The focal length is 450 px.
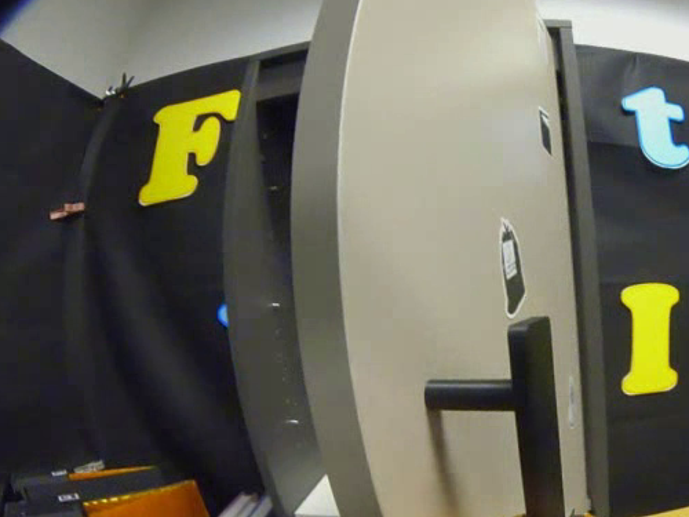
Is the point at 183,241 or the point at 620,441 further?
the point at 183,241

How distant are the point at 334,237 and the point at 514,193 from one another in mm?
150

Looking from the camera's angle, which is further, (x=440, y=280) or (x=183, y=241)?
(x=183, y=241)

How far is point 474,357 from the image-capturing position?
0.495 feet

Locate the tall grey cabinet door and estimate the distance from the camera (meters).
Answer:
(416,226), 0.130 meters

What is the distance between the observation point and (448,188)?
0.150 meters

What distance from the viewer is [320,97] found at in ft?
0.355

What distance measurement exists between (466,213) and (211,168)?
989 mm

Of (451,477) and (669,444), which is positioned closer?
(451,477)

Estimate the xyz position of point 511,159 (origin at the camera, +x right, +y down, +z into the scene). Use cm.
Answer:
(8.4, -6.2, 21.8)

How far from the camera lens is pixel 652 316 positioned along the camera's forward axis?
2.564 ft

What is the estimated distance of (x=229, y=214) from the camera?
1.570ft

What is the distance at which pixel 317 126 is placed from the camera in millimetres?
107

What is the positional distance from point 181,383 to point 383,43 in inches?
39.18

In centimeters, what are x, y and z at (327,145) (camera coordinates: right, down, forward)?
(-0.6, -3.0, 10.5)

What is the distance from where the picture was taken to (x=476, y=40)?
0.188 meters

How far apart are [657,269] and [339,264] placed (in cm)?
97.7

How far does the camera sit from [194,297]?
0.984 metres
